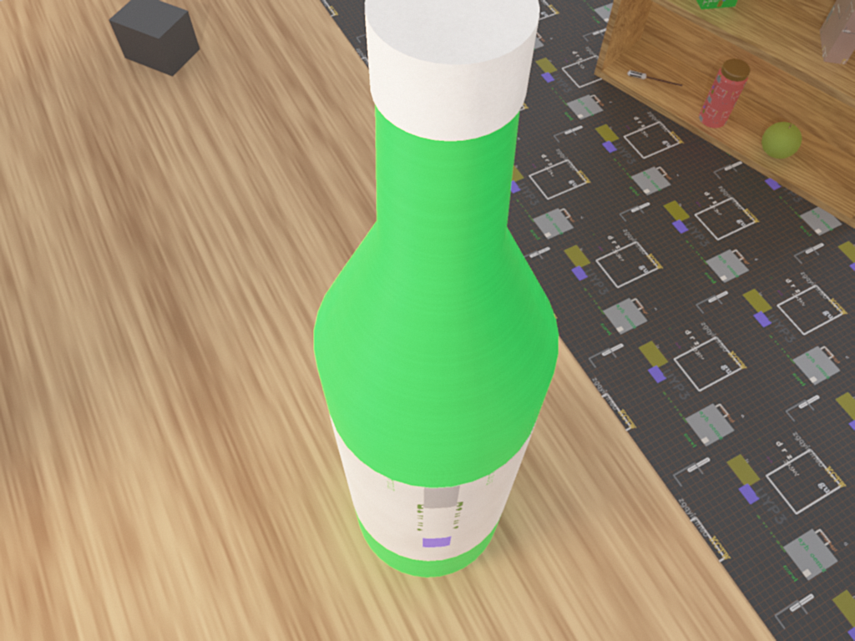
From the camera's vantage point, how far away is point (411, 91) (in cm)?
12.3

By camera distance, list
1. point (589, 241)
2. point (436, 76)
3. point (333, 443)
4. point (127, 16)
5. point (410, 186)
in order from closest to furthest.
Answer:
point (436, 76), point (410, 186), point (333, 443), point (127, 16), point (589, 241)

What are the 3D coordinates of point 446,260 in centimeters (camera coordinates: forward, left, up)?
(16.2, -0.4, 1.4)

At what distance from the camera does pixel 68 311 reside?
44.0cm

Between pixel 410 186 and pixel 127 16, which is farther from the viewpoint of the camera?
pixel 127 16

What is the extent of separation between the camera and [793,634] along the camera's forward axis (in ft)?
3.538

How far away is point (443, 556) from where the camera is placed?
324mm

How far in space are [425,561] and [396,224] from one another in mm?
218

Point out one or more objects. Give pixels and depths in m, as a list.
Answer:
- bottle (438, 290): 0.171 m

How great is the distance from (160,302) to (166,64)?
206 mm

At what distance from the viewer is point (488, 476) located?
238 millimetres

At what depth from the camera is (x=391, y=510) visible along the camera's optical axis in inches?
10.59

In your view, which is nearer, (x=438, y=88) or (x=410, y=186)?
(x=438, y=88)

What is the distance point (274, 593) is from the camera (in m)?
0.359

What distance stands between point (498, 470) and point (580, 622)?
161 mm

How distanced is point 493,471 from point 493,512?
0.225ft

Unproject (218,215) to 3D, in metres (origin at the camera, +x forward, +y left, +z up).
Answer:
(0.479, 0.140, 0.070)

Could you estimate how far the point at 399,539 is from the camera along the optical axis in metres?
0.304
